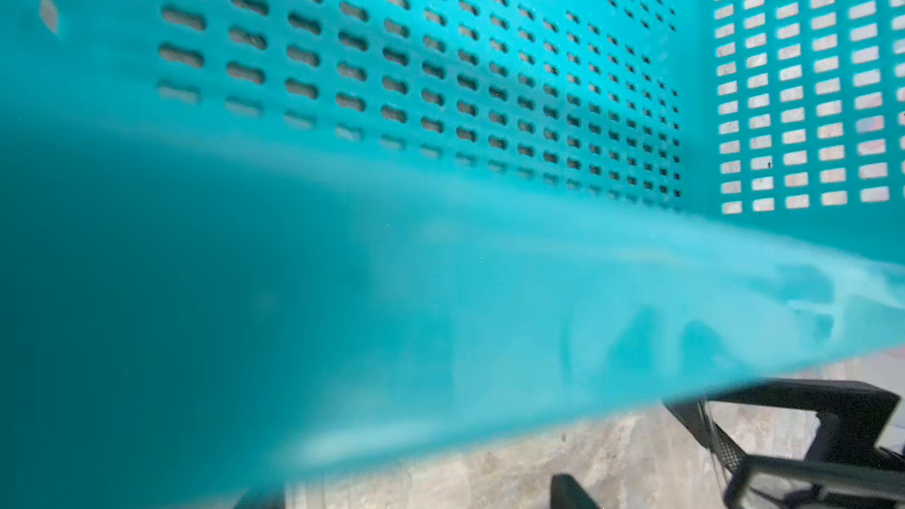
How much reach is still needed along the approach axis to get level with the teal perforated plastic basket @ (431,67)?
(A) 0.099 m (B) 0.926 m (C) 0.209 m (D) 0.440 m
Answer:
A
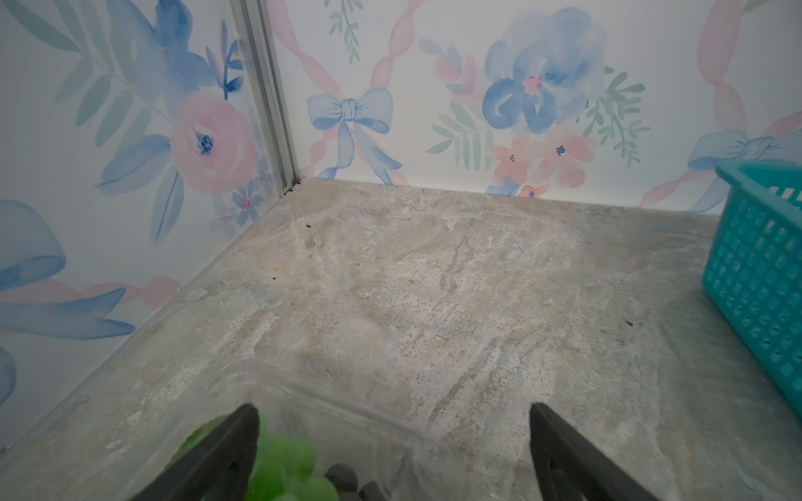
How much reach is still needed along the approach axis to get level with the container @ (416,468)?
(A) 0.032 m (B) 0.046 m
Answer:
A
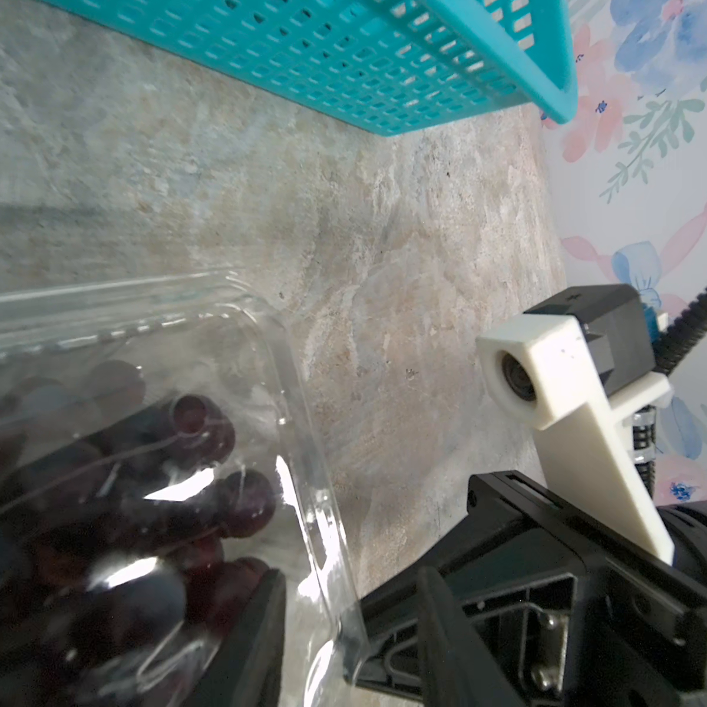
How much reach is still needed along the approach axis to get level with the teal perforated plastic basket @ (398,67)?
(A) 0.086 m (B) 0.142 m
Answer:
B
